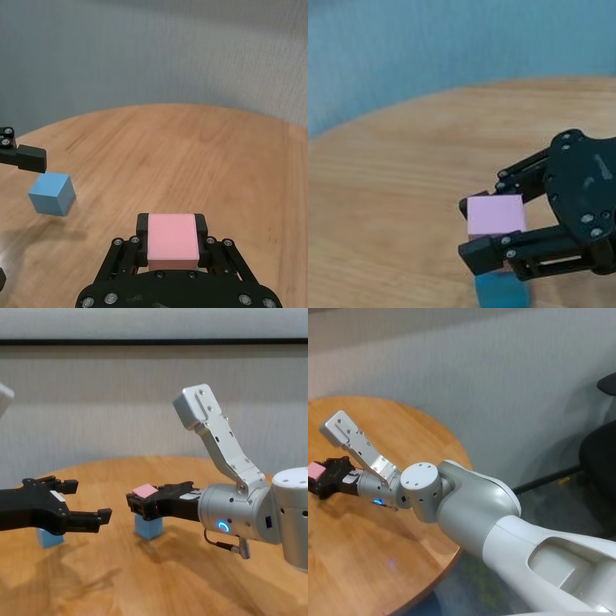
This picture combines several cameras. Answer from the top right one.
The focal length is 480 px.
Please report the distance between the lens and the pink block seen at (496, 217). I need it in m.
0.253
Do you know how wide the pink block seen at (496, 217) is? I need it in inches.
1.2
